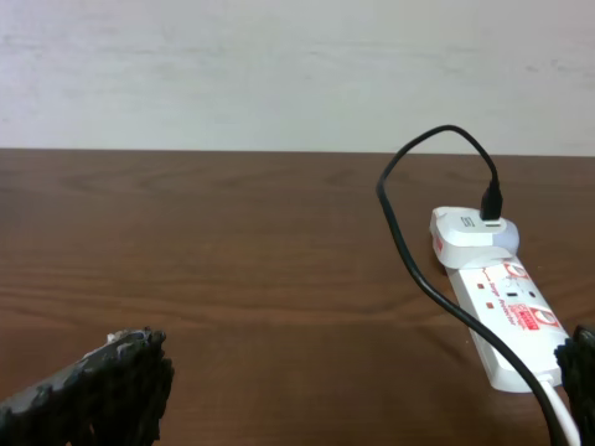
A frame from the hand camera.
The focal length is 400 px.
Does the end effector need a leftward or rightward shift to align with the white adapter at <476, 243>?
right
